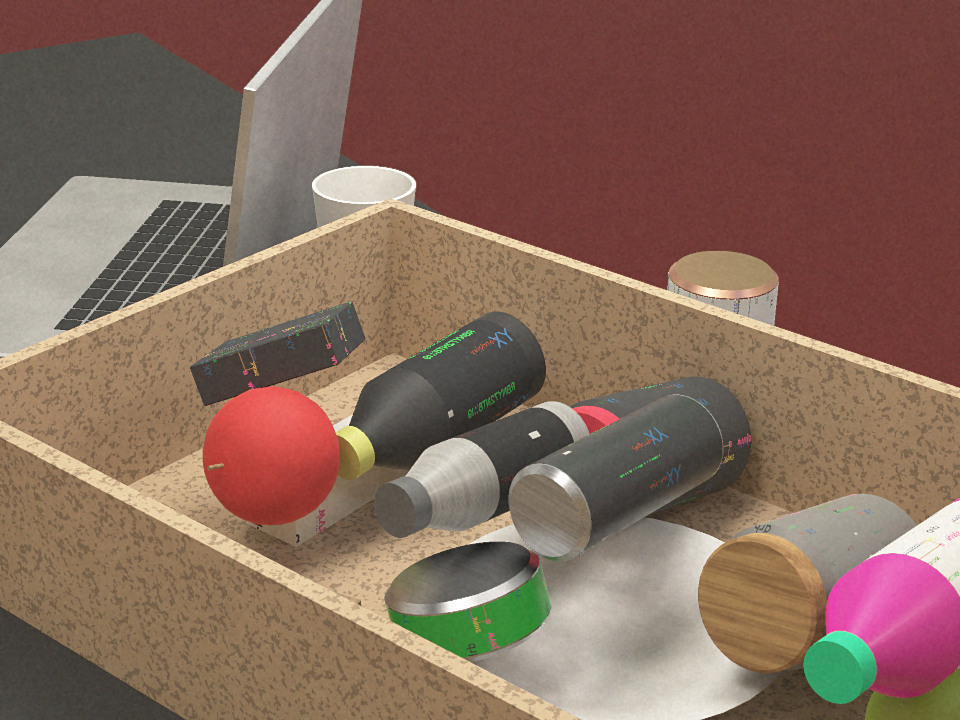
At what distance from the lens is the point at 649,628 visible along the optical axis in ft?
3.31

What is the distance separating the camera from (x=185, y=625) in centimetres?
90.8

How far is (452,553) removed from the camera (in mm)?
970

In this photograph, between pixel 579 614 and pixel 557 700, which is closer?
pixel 557 700

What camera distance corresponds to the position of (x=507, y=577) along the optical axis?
36.05 inches

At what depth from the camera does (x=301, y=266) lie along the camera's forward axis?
1213 mm

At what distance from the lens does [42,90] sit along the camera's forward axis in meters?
1.86

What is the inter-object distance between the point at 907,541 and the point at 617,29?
3.81 metres

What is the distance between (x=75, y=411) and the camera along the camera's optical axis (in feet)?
3.58

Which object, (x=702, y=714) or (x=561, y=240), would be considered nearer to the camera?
(x=702, y=714)

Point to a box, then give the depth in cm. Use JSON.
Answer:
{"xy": [278, 353], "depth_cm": 103.4}

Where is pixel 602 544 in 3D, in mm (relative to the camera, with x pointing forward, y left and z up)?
(1067, -74, -111)

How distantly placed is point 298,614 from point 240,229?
44.1cm

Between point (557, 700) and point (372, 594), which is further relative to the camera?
point (372, 594)

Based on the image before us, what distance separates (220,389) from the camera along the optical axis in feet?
3.43

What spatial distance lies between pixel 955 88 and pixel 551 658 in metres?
3.46

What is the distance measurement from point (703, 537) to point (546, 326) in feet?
0.71

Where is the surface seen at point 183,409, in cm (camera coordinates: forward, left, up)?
(116.5, 19.4, -3.2)
